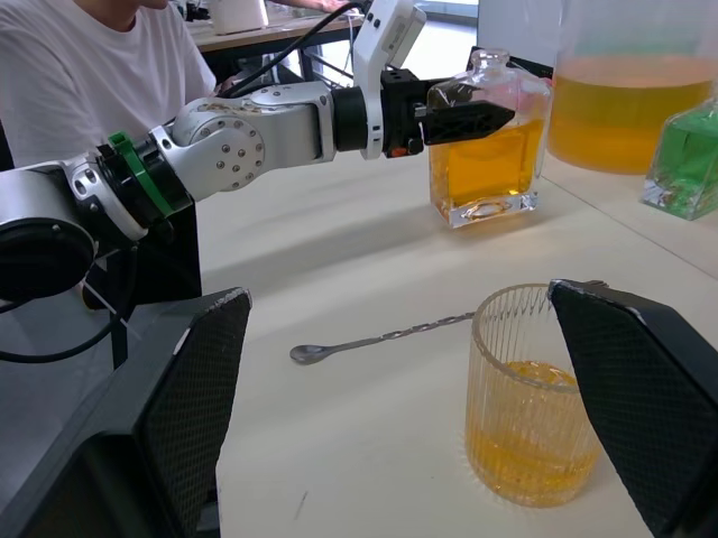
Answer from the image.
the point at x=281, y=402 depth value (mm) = 286
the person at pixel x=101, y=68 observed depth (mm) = 782
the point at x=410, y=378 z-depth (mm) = 294
